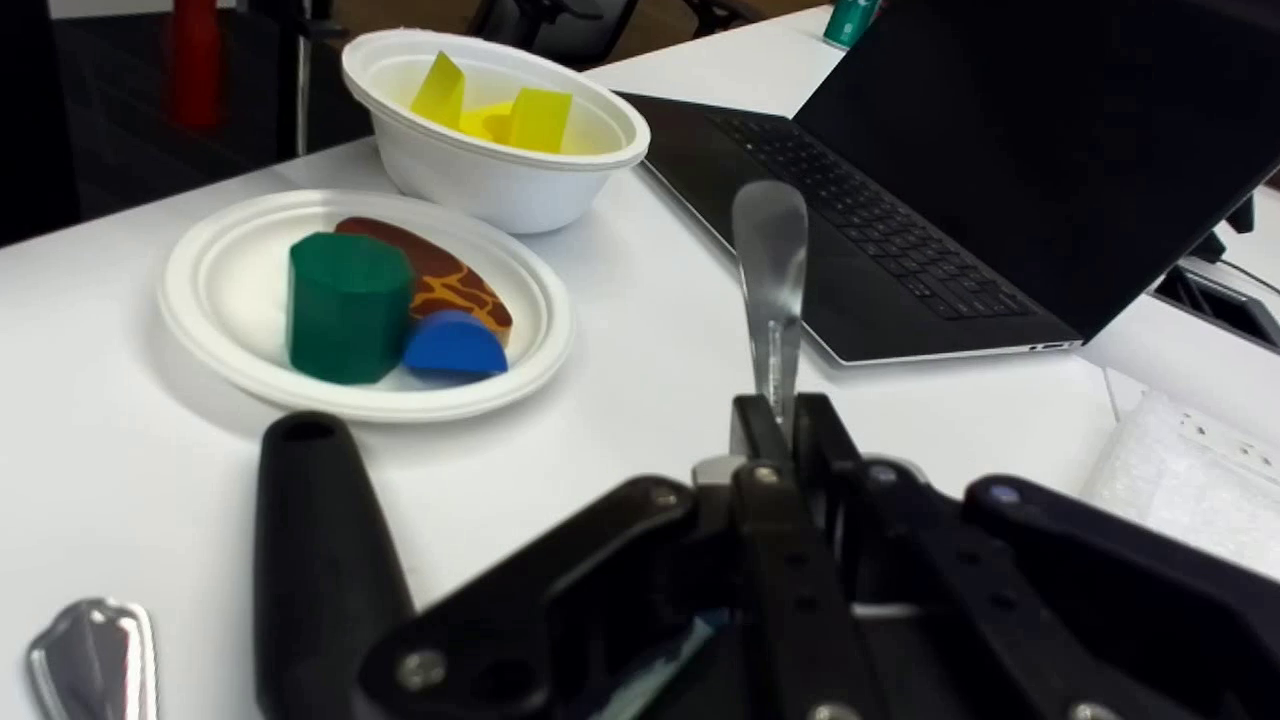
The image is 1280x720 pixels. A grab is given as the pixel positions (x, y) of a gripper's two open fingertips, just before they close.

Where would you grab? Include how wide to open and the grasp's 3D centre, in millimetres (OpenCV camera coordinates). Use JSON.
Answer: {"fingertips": [[253, 319], [496, 310]], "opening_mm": 85, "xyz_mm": [-94, -17, 265]}

